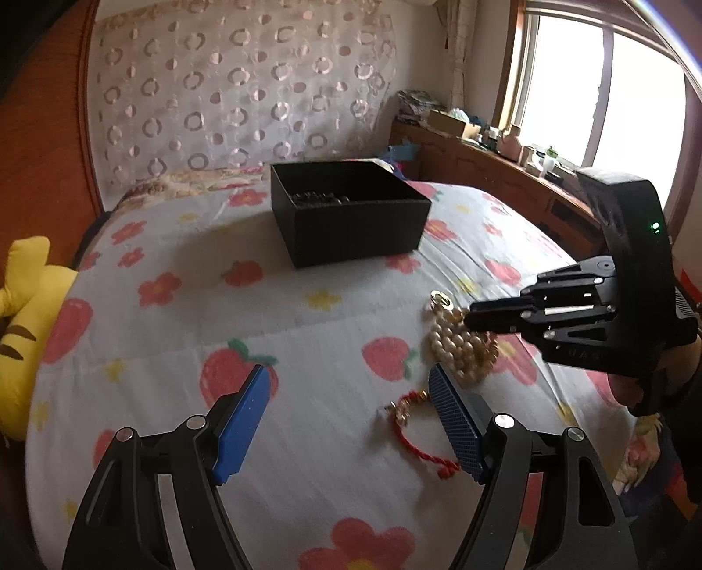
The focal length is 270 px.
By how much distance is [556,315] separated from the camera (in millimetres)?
131

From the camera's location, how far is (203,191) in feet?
3.119

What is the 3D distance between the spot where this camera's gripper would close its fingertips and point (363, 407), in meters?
0.030

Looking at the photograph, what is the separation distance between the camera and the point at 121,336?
14.6 cm

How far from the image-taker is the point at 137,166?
52.70 inches

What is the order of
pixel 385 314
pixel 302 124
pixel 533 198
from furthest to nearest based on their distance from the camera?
pixel 302 124 → pixel 533 198 → pixel 385 314

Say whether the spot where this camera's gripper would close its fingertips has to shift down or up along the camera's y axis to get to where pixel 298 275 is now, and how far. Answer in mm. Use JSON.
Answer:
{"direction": "up", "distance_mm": 54}

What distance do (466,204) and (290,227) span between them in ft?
1.067

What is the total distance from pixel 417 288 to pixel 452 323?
48mm

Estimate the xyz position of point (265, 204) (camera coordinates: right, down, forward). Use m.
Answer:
(-0.106, -0.117, 0.313)

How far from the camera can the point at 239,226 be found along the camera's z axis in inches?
10.57

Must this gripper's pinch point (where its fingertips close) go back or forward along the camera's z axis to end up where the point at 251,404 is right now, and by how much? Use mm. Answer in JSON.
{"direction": "back", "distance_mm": 40}

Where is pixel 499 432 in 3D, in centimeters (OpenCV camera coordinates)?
(4.4, 4.0, 6.4)

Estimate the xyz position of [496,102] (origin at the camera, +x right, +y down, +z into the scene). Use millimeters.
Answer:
(1087, -1459, 1390)

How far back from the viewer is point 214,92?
127.2 cm

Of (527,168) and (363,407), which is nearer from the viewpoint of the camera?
(363,407)

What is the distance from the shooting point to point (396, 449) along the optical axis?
125 mm

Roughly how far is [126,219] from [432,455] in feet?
1.429

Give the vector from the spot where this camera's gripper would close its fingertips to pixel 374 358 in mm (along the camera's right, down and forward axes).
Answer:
(16, 4, 37)

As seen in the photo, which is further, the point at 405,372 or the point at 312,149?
the point at 312,149

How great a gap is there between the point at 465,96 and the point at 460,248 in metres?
2.207

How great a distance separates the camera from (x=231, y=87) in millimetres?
1298

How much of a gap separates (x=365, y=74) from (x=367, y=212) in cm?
212.8

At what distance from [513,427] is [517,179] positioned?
153.5 centimetres

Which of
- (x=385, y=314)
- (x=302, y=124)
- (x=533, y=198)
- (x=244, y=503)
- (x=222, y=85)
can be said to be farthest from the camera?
(x=302, y=124)

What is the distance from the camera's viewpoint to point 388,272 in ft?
0.771

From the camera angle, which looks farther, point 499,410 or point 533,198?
point 533,198
